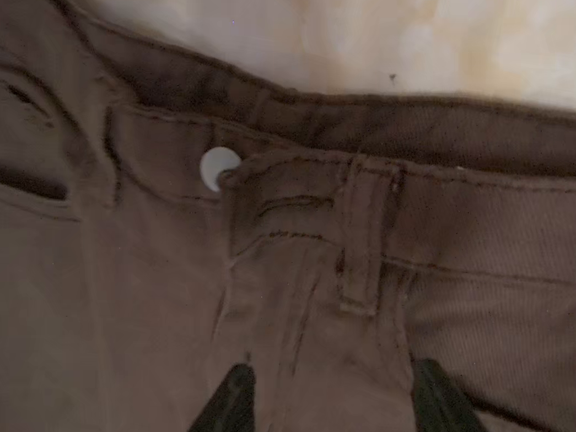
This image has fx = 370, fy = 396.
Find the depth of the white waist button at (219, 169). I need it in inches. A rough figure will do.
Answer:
~6 in
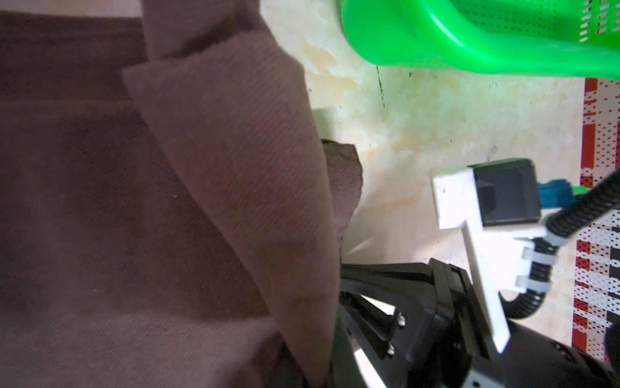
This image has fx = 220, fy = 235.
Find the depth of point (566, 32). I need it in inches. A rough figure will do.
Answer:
~10 in
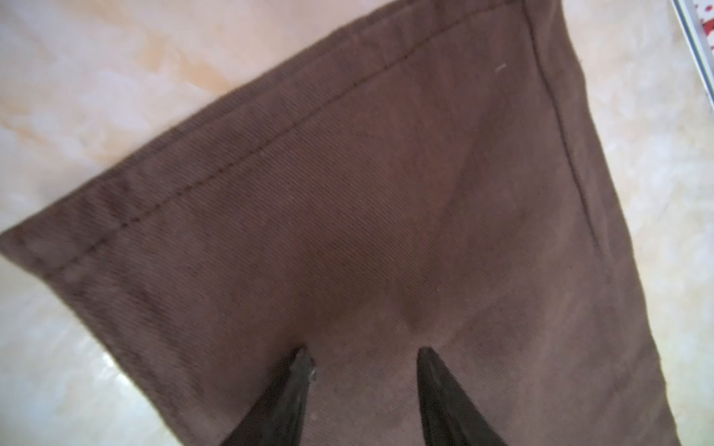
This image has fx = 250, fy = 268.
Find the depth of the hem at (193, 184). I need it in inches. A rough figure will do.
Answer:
~3 in
